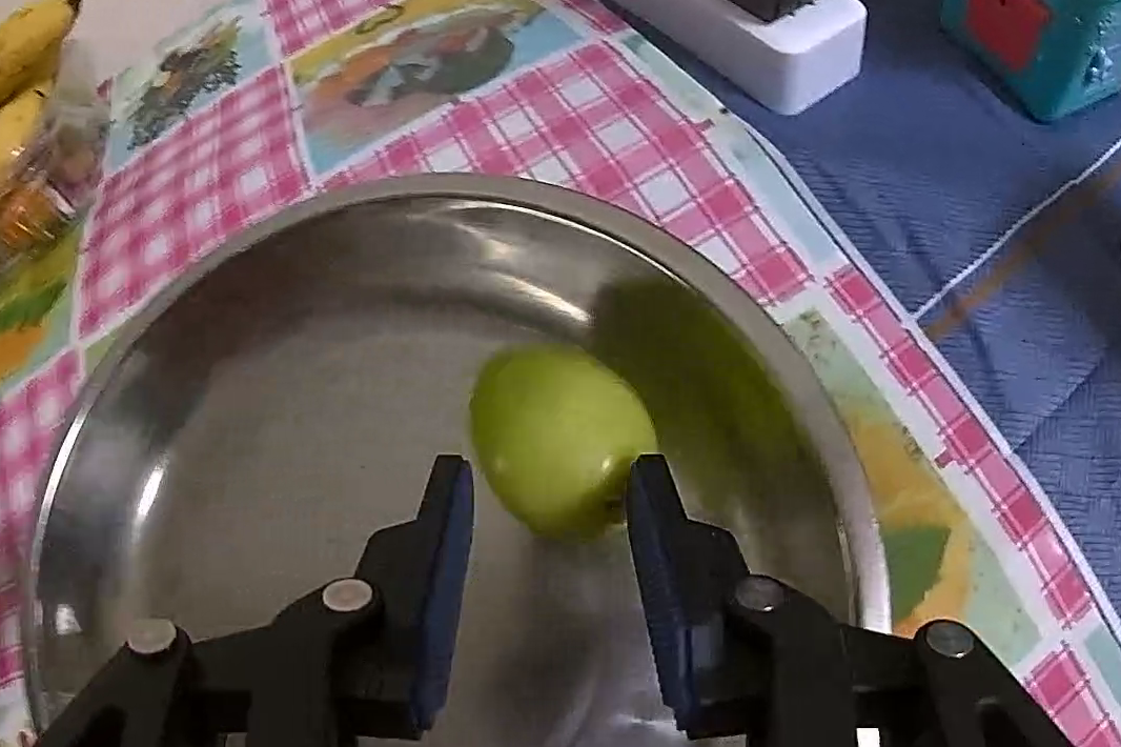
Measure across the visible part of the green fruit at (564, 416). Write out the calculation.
Actual span ~ 3.8 cm
Opposite edges: (516, 516), (593, 359)
Span in the image = sqrt((593 - 516)**2 + (516 - 359)**2) = 175 px
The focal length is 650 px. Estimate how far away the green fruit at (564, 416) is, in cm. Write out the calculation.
Distance = focal length * actual span / span in the image = 650 * 3.8 / 175 = 14.1 cm
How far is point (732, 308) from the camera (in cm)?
14.0
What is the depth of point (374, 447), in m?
0.18
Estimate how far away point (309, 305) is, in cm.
19.3
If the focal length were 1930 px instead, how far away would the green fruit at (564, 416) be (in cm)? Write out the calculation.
Distance = focal length * actual span / span in the image = 1930 * 3.8 / 175 = 41.9 cm
